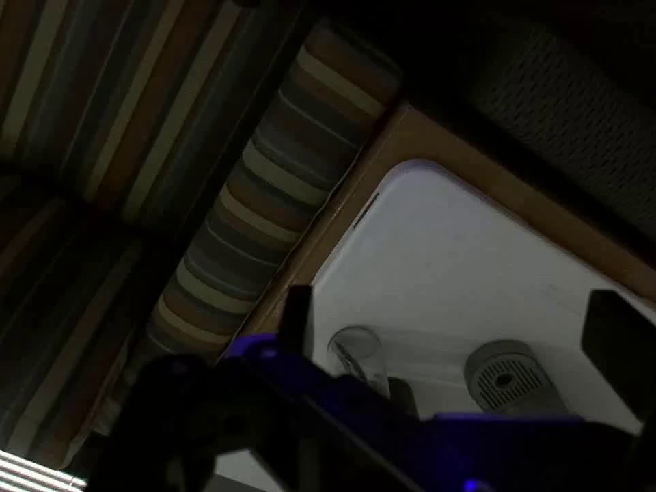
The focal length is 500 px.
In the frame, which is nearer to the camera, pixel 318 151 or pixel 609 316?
pixel 609 316

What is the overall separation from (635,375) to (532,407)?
62.6 centimetres

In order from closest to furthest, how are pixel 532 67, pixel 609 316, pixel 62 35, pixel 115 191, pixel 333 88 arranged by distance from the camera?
pixel 609 316 < pixel 532 67 < pixel 333 88 < pixel 62 35 < pixel 115 191

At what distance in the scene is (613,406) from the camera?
2.491ft

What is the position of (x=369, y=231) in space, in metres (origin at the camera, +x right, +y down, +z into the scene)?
(0.053, -0.018, 0.632)

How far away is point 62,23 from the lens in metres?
0.770

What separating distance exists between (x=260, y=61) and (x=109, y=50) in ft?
0.741

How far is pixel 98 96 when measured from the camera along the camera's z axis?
819 mm

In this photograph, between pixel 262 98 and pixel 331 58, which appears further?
pixel 262 98

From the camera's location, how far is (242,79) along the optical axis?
806 mm

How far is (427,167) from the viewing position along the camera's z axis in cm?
60.7

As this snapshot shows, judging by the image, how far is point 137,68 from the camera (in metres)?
0.799

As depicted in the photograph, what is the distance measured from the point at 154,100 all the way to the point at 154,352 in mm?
397

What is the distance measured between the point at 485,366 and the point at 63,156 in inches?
29.61

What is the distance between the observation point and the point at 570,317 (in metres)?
0.687

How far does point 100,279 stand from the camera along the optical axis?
2.667 ft

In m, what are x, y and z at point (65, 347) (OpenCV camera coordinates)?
(-0.371, 0.145, 0.739)

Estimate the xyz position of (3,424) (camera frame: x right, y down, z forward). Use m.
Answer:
(-0.425, 0.235, 0.690)

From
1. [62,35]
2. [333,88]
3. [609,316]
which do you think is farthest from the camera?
[62,35]

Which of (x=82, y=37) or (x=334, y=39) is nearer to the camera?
(x=334, y=39)

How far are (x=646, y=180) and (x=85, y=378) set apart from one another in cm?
80.7

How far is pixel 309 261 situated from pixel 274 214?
0.264 feet

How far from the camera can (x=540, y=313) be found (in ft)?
2.242
